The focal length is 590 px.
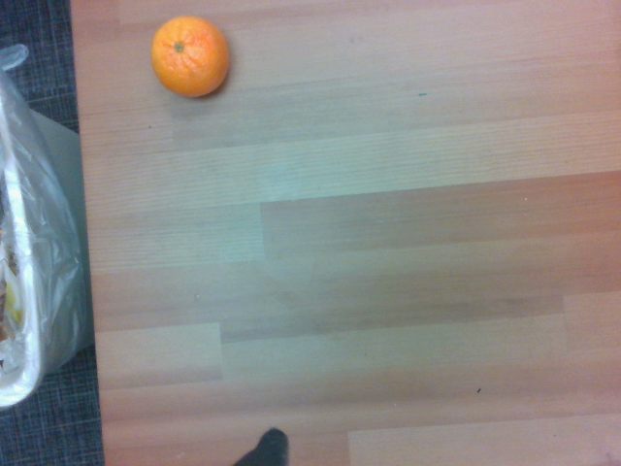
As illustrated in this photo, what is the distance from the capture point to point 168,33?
413 millimetres

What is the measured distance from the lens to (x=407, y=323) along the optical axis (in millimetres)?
435

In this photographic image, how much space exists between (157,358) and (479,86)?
31.4 cm

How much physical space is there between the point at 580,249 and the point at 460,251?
8.6 cm

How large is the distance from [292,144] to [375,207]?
7.8 cm

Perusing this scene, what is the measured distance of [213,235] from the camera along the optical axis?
443mm

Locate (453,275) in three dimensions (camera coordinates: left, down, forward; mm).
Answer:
(-105, 35, 436)

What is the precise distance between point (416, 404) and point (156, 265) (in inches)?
8.59

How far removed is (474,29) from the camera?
44.2 cm

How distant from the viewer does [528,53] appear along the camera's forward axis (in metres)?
0.44

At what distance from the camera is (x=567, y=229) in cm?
43.4

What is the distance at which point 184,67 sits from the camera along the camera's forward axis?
1.359 ft

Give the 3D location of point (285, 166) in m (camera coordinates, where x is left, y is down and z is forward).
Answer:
(0.020, -0.046, 0.443)

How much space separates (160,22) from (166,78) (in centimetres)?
6.1

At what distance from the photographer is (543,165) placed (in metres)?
0.44

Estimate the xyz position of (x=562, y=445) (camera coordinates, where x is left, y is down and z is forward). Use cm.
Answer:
(-18.0, 15.7, 42.7)

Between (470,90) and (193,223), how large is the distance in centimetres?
22.9

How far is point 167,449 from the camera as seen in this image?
0.44 metres
